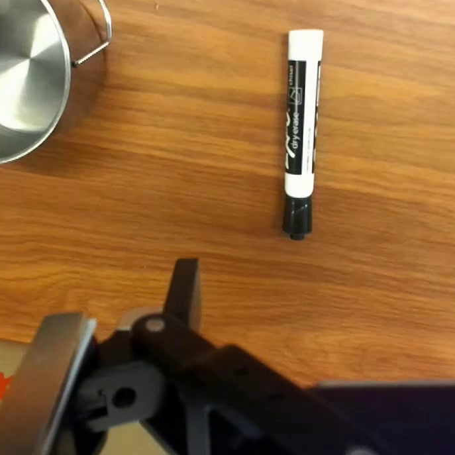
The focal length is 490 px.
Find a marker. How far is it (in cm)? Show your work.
Pixel: (303, 38)
Endpoints: (297, 240), (306, 30)
Apparent size = sqrt((306 - 297)^2 + (240 - 30)^2) = 210 px
Physical size: about 12.2 cm
Distance from the camera = focal length * physical size / apparent size = 490 * 12.2 / 210 = 28.5 cm
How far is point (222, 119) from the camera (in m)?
0.295
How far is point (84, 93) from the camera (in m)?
0.261
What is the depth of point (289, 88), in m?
0.278
